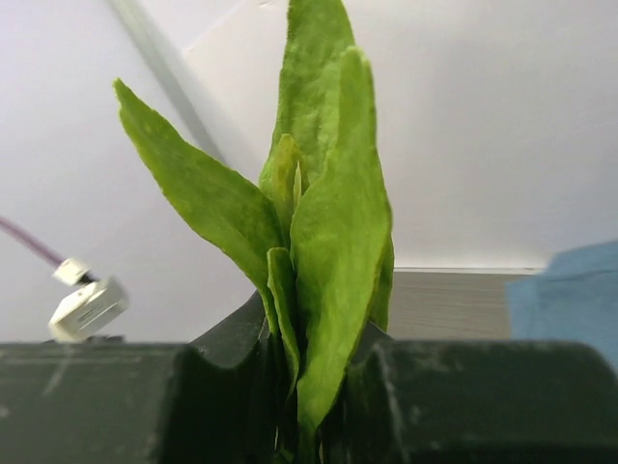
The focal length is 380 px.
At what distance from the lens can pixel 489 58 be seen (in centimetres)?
49.8

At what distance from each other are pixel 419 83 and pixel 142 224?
2.086ft

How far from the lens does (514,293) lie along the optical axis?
1.932ft

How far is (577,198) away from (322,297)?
591mm

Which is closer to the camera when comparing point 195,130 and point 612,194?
point 612,194

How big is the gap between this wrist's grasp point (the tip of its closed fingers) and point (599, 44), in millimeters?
496

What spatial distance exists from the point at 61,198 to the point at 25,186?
61 mm

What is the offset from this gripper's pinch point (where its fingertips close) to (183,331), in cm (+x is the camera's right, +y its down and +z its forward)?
(-28.2, 20.6, 74.7)

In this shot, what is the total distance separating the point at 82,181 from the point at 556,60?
82.5 cm

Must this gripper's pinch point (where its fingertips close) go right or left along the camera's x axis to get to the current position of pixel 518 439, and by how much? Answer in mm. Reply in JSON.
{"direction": "right", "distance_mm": 19}

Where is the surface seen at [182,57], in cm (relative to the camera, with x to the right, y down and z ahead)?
(-27.3, -40.3, 85.0)

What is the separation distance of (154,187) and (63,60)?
29.9 centimetres

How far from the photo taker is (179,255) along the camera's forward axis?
2.948 feet

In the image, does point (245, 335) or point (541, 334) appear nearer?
point (245, 335)

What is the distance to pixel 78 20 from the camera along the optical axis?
0.770 m

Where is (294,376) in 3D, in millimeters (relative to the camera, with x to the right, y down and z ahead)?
(-2, 33, 90)

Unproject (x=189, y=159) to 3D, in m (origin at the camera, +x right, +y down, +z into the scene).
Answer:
(-0.028, -0.019, 0.094)

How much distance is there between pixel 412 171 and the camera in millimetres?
671

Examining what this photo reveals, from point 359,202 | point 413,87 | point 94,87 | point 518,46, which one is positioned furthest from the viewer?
point 94,87

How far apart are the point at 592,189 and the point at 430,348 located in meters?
0.621

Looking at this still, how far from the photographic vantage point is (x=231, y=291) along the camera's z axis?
990 millimetres

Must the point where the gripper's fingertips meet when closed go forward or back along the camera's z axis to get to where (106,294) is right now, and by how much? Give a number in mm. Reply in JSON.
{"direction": "forward", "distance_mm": 140}

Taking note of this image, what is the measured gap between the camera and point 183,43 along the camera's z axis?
820 mm

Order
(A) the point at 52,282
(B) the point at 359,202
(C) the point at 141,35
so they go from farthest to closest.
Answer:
(C) the point at 141,35 → (A) the point at 52,282 → (B) the point at 359,202

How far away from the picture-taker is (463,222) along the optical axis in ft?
2.195

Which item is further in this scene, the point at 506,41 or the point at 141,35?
the point at 141,35

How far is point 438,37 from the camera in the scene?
519 millimetres
